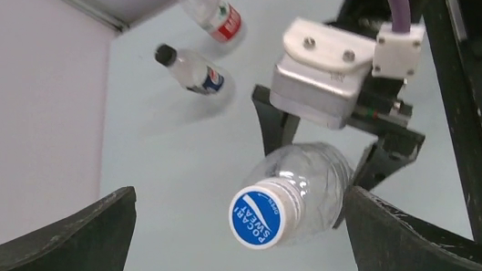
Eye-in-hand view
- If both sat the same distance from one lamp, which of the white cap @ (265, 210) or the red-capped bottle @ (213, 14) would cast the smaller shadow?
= the white cap
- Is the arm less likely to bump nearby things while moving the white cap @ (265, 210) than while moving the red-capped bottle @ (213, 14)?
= yes
